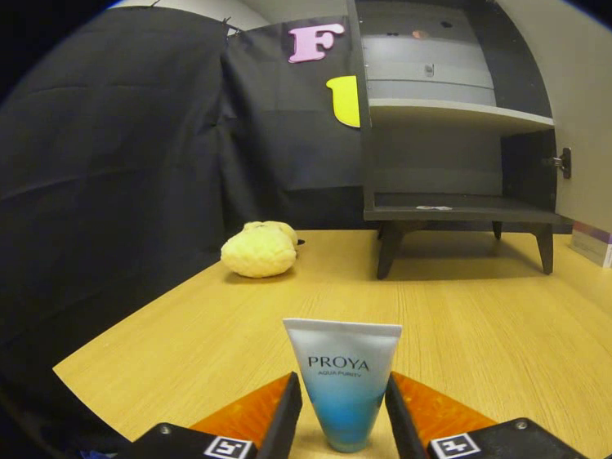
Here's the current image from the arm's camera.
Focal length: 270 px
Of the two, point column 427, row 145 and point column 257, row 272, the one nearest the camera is point column 257, row 272.
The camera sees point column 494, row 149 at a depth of 26.3cm.
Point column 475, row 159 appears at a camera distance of 27.6cm.
